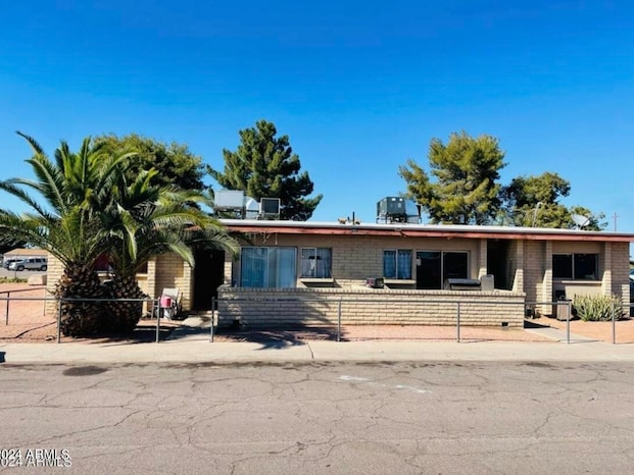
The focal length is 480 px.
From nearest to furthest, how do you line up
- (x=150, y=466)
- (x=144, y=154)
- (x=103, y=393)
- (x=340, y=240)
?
(x=150, y=466) → (x=103, y=393) → (x=340, y=240) → (x=144, y=154)

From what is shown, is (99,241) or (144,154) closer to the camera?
(99,241)

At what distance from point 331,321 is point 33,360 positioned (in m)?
7.72

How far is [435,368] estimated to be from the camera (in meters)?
9.09

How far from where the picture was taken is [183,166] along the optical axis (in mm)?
34574

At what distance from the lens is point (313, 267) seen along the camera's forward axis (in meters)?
16.5

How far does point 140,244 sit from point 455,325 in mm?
9382

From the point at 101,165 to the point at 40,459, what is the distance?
8.42 m

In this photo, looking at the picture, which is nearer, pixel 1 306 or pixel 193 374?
pixel 193 374

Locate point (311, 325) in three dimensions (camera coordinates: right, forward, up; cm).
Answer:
(-15, 1400, -259)

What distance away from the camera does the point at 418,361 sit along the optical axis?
972 cm

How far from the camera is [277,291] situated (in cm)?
1381

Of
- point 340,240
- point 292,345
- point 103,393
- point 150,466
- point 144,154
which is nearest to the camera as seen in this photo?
point 150,466

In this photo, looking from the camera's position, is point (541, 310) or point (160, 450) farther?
point (541, 310)

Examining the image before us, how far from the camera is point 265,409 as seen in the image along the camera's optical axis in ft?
20.6

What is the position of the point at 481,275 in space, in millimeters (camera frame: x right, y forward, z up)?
(5638, 16337, -1313)

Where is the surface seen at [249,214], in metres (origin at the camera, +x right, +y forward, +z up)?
(-2.76, 19.52, 0.94)

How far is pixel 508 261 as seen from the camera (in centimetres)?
1766

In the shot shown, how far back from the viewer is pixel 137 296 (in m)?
12.1

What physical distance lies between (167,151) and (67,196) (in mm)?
24635

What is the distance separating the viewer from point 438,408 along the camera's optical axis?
6447 millimetres

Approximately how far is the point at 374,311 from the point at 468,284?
3.36 m

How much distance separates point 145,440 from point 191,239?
26.6 ft
